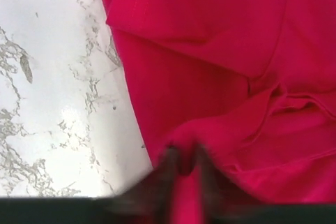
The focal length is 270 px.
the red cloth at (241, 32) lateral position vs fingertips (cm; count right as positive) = 4.0
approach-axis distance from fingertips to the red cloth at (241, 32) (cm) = 9.2
